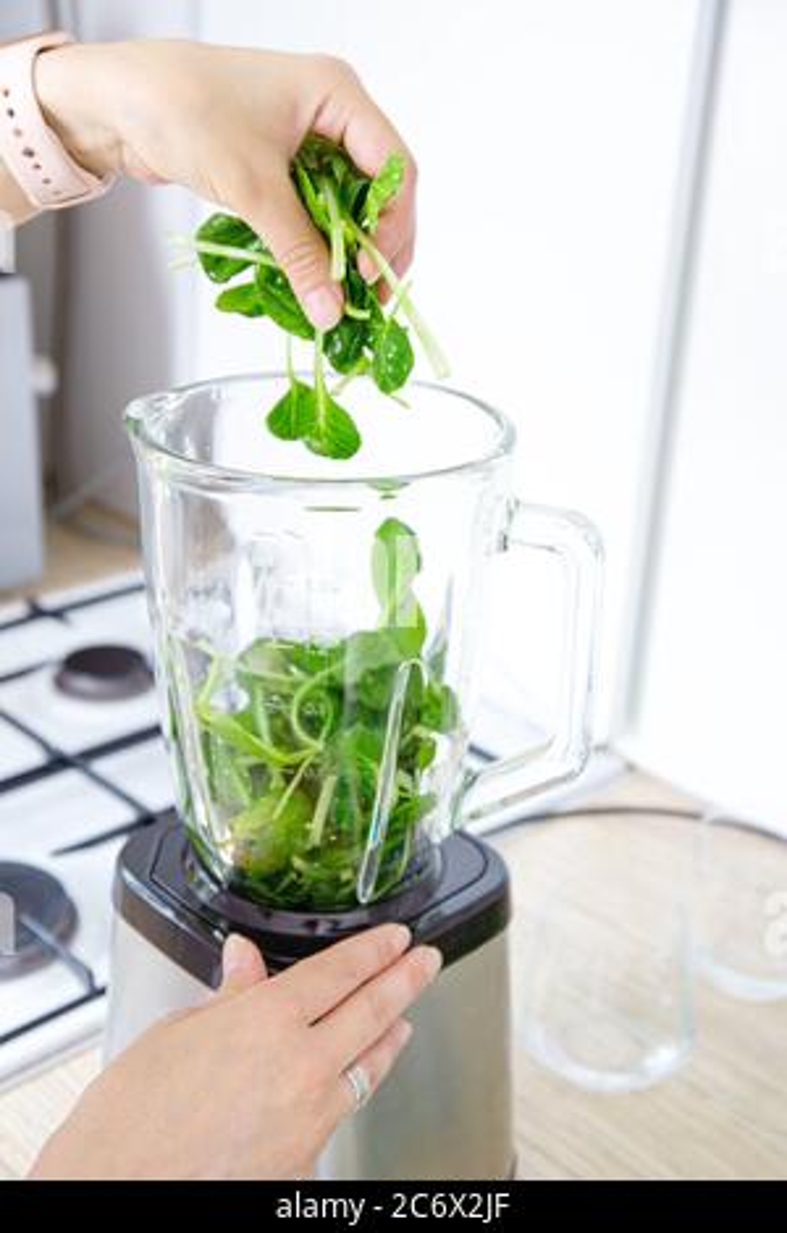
Q: Estimate the distance from the camera to the stainless steel blender base at pixel [421, 1090].
A: 91.1 centimeters
Q: Estimate how far from the lens the black blender base top at pixel [297, 935] is.
A: 89.5 centimeters
Q: Could you estimate how far the blender jar handle is from the camera?
A: 93.8 centimeters
Q: In this photo, does the blender lie less than 50 centimeters from the point the shot was taken from? (yes/no)
A: no
Q: distance from camera to the point at [253, 971]?
A: 87.8 centimeters
Q: Give me the range from the camera to the point at [423, 1061].
A: 91.0 centimeters
